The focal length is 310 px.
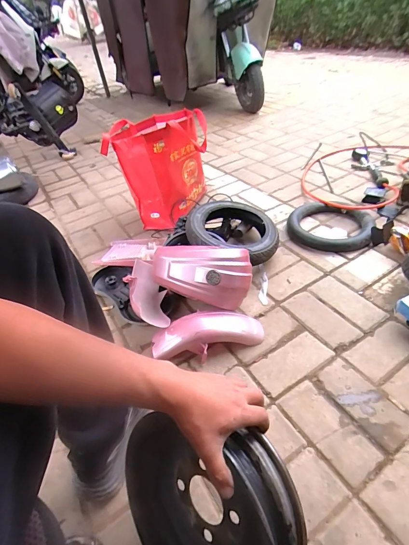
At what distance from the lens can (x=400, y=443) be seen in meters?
0.569

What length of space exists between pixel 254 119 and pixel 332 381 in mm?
1889

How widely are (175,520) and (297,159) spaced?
58.77 inches

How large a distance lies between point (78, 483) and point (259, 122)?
6.782ft

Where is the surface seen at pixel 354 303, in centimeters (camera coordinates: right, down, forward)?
(39.5, 8.2, 81.6)

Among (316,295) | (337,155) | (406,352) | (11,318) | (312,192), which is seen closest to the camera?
(11,318)

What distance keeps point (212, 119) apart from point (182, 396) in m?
2.208

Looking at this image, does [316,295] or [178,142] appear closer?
[316,295]

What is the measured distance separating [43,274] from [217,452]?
0.280 meters

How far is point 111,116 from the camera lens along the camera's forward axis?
2.516 meters

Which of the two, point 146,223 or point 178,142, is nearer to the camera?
point 178,142

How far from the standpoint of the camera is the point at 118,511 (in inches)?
21.27

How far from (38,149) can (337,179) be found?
183.9cm

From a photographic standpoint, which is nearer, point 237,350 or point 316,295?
point 237,350

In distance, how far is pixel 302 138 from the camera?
5.657 feet

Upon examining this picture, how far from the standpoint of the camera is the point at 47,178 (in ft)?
5.721

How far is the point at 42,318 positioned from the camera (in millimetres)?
308

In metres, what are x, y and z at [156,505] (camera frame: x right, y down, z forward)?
(-0.074, 0.358, 0.478)

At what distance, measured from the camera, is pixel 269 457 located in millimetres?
384

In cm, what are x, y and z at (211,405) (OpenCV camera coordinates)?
(0.7, 14.6, 34.1)

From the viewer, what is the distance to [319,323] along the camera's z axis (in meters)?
0.781

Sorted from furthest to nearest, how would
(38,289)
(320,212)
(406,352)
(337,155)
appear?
1. (337,155)
2. (320,212)
3. (406,352)
4. (38,289)

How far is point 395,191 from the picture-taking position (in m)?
1.139
